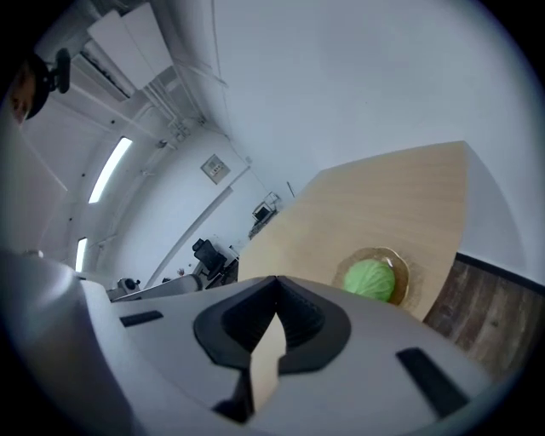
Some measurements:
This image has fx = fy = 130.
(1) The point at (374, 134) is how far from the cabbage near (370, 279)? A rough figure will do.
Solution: approximately 675 mm
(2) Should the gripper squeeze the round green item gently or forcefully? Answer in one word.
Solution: Gently
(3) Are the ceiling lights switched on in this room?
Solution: Yes, the long ceiling lights are glowing.
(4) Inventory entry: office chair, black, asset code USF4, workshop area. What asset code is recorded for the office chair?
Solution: USF4
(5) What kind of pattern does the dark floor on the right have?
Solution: wood-plank grain
